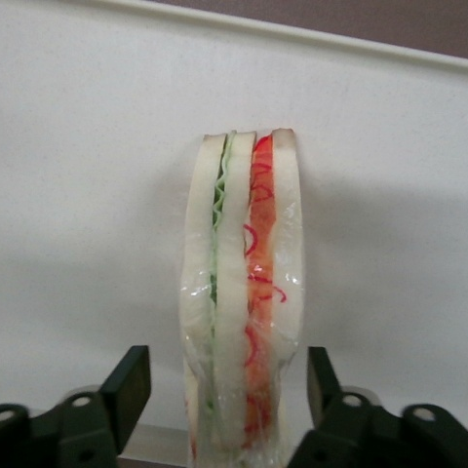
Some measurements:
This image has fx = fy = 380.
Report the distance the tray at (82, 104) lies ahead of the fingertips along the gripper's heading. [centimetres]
4.7
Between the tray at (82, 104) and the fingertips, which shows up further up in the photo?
the tray at (82, 104)
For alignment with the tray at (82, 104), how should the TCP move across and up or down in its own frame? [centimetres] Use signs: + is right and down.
(-7.7, -11.4)
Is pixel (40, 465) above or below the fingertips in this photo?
below
